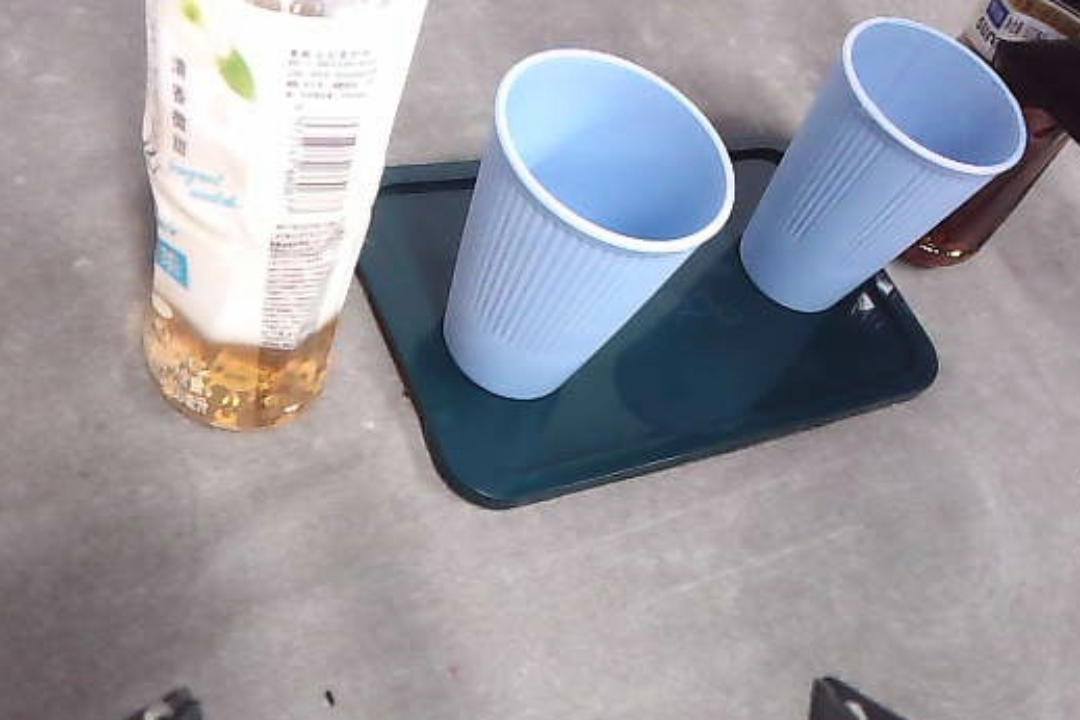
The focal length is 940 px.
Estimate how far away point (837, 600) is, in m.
0.406
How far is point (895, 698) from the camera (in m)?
0.392
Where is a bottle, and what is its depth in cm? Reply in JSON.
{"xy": [273, 78], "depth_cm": 21.4}
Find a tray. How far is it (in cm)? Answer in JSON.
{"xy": [716, 369], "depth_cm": 43.8}
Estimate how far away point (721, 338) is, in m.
0.448
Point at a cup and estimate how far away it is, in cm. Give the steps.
Position in the image: (606, 175)
Endpoints: (557, 387), (635, 66)
Span in pixels = sqrt((635 - 557)^2 + (387 - 66)^2) = 330 px
Actual span ≈ 12.2 cm
Distance = focal length * actual span / span in pixels = 940 * 12.2 / 330 = 34.8 cm
